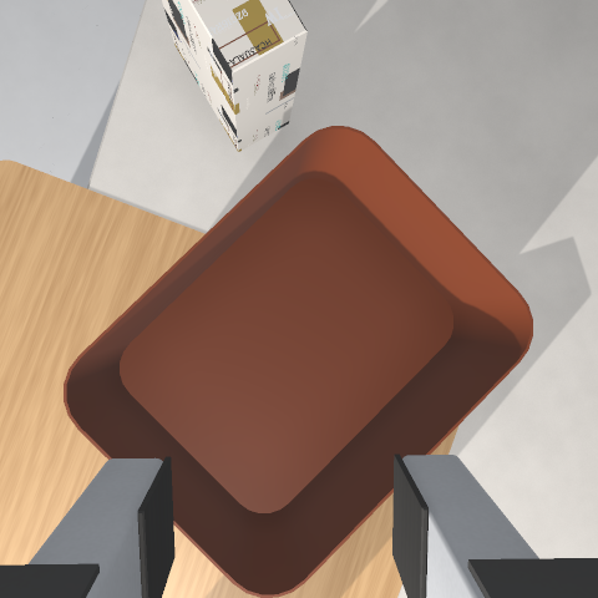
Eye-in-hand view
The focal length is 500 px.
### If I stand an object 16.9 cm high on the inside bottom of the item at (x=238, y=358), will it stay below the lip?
No.

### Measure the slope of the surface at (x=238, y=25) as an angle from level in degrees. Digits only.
0

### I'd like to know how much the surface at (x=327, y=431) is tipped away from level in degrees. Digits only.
0

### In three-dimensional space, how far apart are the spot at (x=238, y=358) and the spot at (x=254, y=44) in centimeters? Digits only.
19.7

